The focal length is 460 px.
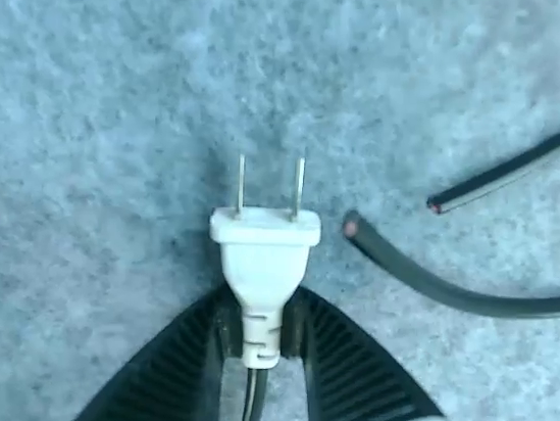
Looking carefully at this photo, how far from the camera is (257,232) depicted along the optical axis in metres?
0.104

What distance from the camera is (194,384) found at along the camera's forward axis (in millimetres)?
90

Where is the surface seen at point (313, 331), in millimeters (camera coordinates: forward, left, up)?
(104, -8, -27)

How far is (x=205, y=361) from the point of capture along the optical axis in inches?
3.79

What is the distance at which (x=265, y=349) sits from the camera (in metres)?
0.117

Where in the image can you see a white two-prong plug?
(265, 249)

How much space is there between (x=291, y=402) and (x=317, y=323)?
5.8 cm

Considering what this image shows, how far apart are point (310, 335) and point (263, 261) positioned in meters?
0.020

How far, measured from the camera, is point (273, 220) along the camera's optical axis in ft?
0.350

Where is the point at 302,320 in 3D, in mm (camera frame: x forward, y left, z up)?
(112, -5, -27)

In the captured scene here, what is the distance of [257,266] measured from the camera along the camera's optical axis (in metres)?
0.107

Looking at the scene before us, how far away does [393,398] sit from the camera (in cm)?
8.6

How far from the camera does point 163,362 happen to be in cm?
9.4
